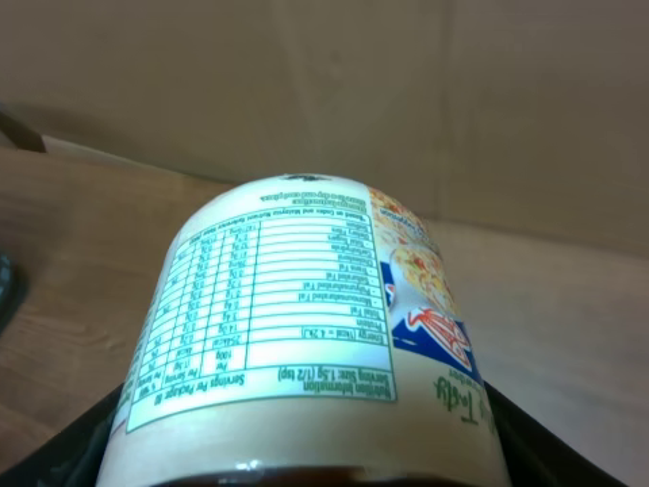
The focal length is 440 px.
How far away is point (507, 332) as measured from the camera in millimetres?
471

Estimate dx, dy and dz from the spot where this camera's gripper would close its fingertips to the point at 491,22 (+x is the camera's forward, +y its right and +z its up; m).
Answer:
(0.215, 0.120, 0.191)

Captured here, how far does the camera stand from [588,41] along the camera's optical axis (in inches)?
11.74

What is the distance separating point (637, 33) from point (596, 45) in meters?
0.022

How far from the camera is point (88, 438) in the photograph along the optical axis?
6.6 centimetres

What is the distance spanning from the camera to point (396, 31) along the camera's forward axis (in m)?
0.343

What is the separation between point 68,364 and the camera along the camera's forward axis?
1.818ft

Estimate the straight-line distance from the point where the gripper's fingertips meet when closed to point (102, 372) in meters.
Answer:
0.536

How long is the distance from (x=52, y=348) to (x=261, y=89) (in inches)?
17.14

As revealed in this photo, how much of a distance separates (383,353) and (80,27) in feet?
1.839

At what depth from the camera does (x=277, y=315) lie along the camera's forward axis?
0.223ft

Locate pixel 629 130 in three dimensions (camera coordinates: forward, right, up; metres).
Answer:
(0.345, 0.239, 0.089)

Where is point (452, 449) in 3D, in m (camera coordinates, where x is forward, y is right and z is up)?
(0.061, 0.018, -0.028)

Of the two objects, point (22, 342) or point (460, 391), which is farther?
point (22, 342)

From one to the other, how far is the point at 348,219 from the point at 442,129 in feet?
1.188

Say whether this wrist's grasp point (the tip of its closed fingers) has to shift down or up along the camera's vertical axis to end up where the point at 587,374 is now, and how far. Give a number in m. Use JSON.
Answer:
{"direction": "down", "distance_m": 0.094}

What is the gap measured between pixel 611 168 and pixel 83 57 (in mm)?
585

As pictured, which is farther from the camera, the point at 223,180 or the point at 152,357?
the point at 223,180

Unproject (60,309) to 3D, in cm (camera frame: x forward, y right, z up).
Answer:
(60.1, -36.8, -9.1)

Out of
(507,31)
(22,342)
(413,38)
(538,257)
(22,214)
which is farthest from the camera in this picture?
(22,214)

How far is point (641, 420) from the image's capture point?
1.337 ft

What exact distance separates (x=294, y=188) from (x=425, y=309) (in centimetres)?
3.5

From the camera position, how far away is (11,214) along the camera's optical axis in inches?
28.49

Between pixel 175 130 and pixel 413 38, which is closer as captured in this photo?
pixel 413 38

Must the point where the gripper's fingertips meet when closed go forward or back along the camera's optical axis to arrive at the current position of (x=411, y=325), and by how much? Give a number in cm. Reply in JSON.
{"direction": "back", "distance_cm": 2.3}

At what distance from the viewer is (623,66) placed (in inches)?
11.98

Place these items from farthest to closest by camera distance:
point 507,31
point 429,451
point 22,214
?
point 22,214
point 507,31
point 429,451
